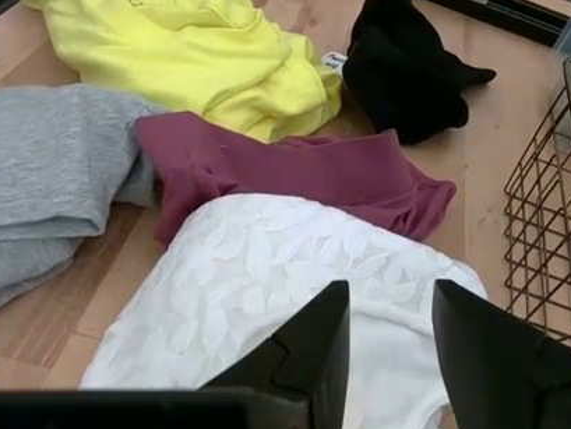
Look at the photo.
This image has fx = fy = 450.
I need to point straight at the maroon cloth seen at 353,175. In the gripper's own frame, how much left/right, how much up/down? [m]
left 0.007m / down 0.021m
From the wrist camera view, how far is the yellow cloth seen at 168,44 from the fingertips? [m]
0.295m
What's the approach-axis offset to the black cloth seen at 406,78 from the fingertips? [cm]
30.1cm
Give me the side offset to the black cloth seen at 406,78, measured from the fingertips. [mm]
right 39mm
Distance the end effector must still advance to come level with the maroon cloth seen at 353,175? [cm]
19.2cm
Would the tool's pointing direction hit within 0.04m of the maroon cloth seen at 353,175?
yep
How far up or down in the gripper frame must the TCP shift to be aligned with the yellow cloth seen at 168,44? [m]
up 0.061m
